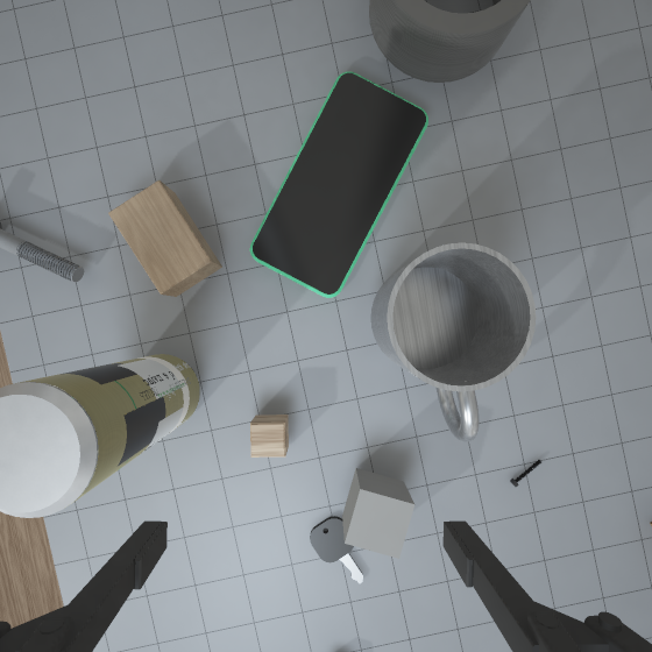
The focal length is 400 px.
> How far in front of the end effector tip, along its axis, is the surface at (x=320, y=295)?
[A] 72 mm
[B] 138 mm
[B] 138 mm
> How far in front of the end effector tip, along its axis, is the key?
[A] 138 mm
[B] 40 mm
[C] 74 mm
[A] 138 mm
> How far in front of the end effector tip, along its axis, is the cube at (x=377, y=514)?
[A] 23 mm
[B] 49 mm
[C] 105 mm
[D] 11 mm
[C] 105 mm
